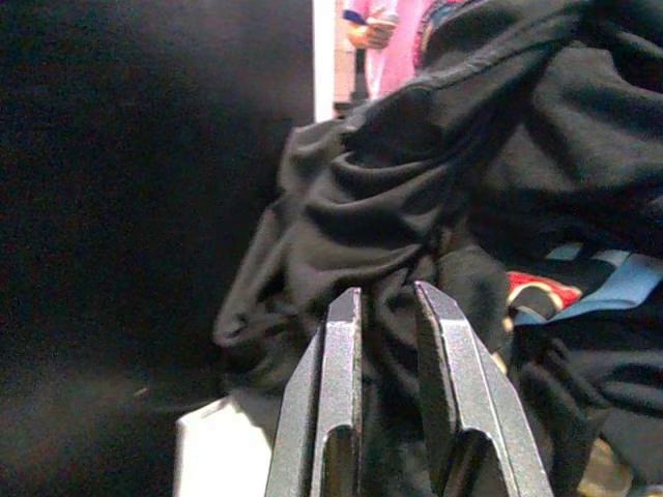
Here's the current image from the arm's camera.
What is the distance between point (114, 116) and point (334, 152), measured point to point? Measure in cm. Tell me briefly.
The distance separating point (114, 116) and point (334, 152) is roughly 13.5 centimeters.
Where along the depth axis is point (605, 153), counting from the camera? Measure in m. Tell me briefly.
The estimated depth of point (605, 153) from the camera is 0.148 meters.
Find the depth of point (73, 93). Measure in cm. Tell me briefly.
Point (73, 93) is at a depth of 13.7 centimeters.
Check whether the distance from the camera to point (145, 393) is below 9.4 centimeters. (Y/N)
N
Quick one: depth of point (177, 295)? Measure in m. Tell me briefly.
The distance from the camera to point (177, 295) is 0.199 meters.
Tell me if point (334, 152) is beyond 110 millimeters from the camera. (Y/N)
Y
